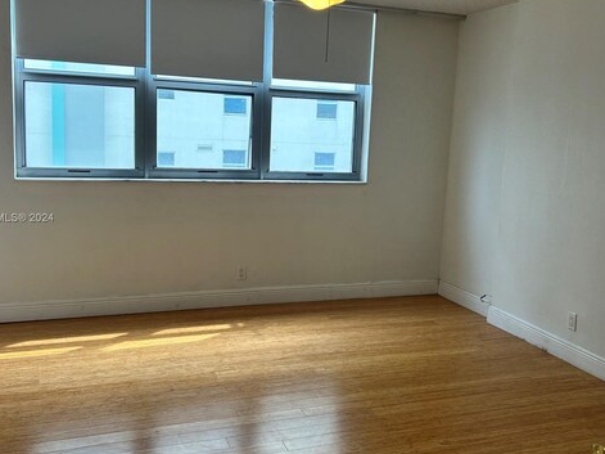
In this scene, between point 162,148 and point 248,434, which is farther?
point 162,148

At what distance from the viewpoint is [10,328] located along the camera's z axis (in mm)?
3985

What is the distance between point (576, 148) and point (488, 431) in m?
1.95

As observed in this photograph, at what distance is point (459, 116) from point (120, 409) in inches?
144

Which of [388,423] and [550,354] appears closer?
[388,423]

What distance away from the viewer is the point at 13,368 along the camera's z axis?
3345 mm

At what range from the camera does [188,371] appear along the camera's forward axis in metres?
3.40

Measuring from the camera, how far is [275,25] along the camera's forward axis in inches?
175

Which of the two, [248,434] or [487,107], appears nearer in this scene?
[248,434]

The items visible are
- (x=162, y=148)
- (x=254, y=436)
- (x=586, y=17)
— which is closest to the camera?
(x=254, y=436)

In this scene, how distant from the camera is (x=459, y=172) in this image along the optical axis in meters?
5.04

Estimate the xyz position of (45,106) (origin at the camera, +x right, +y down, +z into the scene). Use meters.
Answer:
(-1.82, -0.86, 4.05)

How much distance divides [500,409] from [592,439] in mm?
451

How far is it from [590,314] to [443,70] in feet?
7.98

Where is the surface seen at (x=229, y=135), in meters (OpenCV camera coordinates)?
(-0.58, -0.73, 4.55)

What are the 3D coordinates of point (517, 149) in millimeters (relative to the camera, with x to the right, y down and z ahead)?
(1592, -572, 4255)

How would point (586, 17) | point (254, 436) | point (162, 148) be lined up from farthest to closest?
1. point (162, 148)
2. point (586, 17)
3. point (254, 436)

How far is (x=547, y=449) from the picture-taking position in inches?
106

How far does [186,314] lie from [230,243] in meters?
0.65

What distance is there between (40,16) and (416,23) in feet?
9.62

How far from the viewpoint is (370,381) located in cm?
336

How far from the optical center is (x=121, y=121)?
13.9ft

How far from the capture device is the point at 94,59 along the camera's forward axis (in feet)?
13.1
